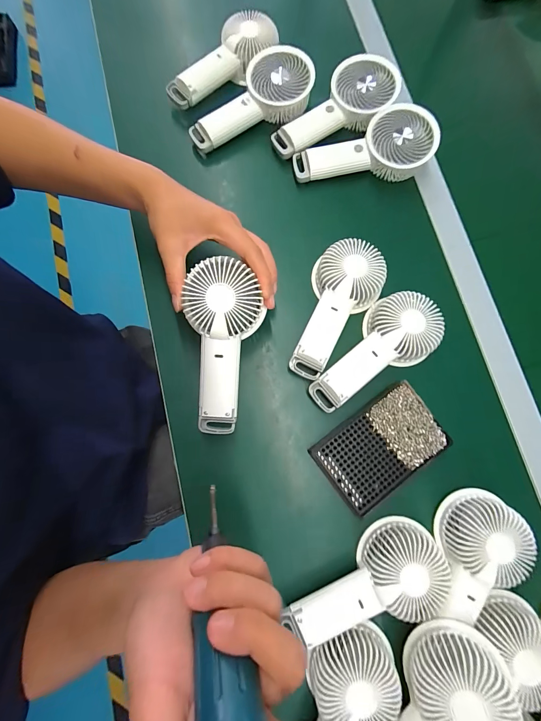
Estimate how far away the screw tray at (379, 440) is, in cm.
34.7
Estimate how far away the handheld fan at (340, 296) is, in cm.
36.5
